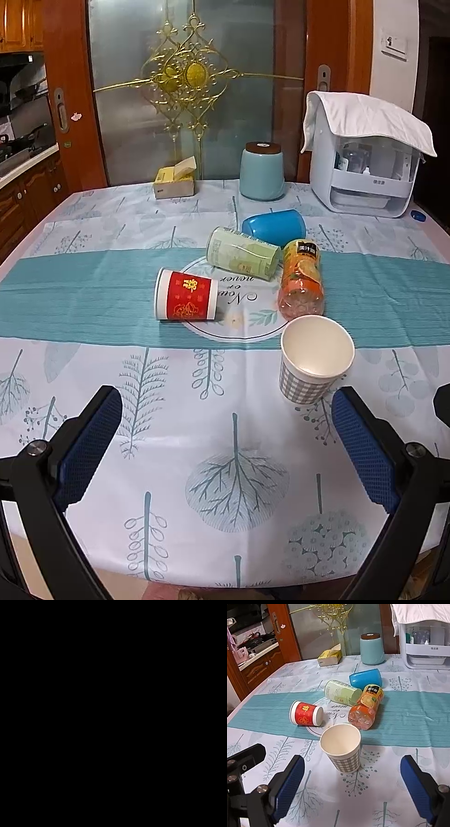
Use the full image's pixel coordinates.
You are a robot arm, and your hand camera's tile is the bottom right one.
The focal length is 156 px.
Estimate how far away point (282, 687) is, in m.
0.66
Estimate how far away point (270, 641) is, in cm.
164.2
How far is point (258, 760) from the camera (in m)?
0.13
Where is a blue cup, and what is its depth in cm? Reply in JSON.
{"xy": [366, 677], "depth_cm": 49.1}
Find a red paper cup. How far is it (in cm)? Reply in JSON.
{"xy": [306, 713], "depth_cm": 39.5}
